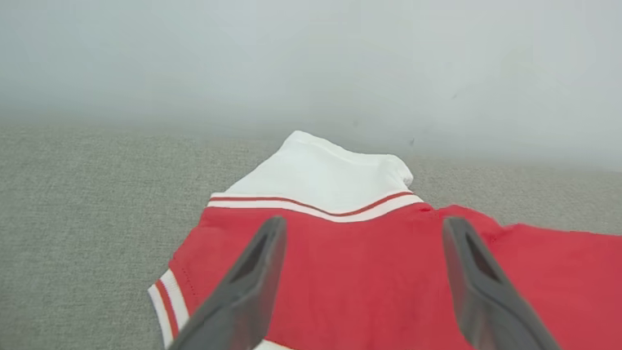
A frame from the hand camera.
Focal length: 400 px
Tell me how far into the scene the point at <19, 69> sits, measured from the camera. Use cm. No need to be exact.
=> About 42 cm
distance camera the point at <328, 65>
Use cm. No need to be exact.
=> About 44 cm
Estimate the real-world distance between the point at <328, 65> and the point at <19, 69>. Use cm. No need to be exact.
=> About 30 cm
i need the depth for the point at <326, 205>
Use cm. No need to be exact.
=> About 28 cm
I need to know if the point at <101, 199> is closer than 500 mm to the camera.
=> Yes
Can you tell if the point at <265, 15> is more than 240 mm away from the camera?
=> Yes
